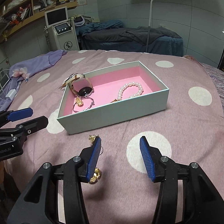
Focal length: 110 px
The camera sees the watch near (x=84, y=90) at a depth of 0.274 metres.
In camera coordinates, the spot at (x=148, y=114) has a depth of 0.191 metres.
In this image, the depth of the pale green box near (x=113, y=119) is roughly 0.183 metres.
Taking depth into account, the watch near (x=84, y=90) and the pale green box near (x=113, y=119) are 0.138 metres apart.
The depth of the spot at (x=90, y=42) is 1.354 metres.
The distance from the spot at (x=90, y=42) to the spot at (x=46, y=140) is 1.635 metres.
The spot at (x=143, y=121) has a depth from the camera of 0.185 metres.
